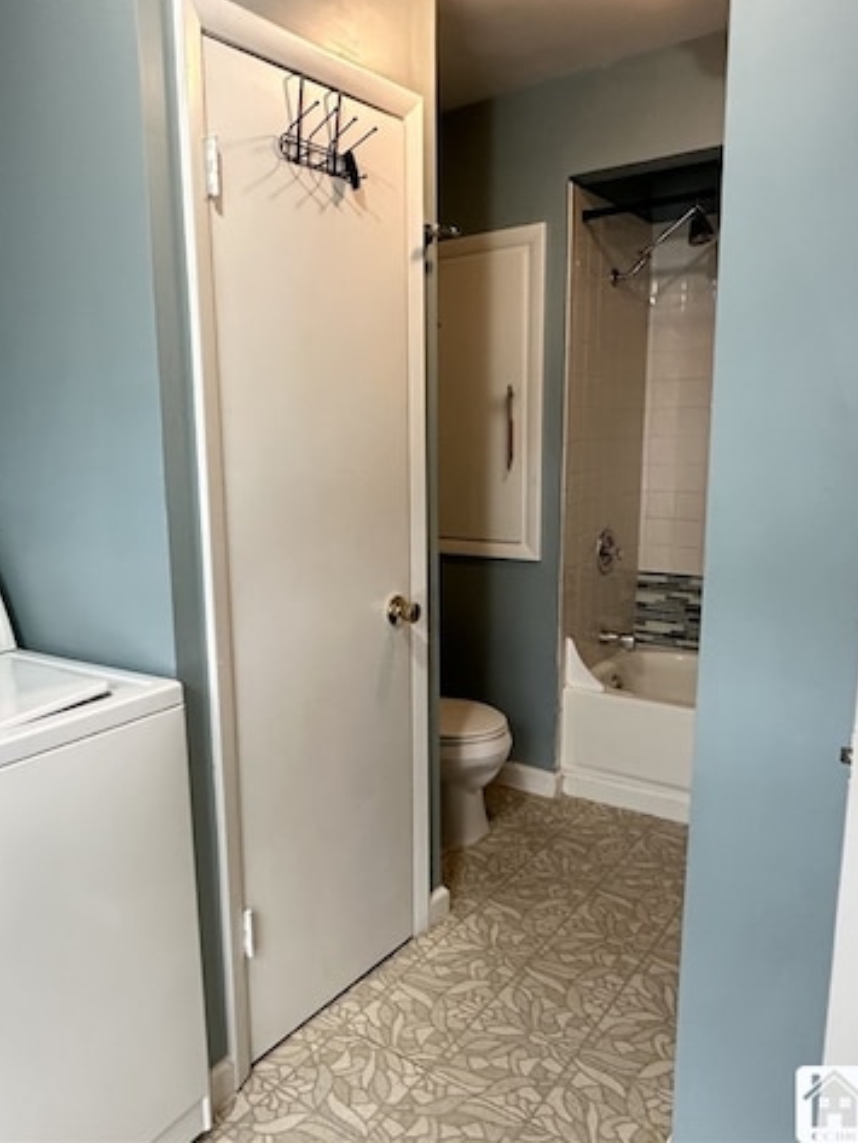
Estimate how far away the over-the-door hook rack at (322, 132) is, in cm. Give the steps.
Edges: (277, 139), (365, 175)
Physical span ≈ 19.5 cm
Apparent span = √((365 − 277)² + (175 − 139)²) = 95 px
Focal length ≈ 840 px
Distance from the camera = focal length × physical span ÷ apparent span = 840 × 19.5 ÷ 95 = 172.4 cm
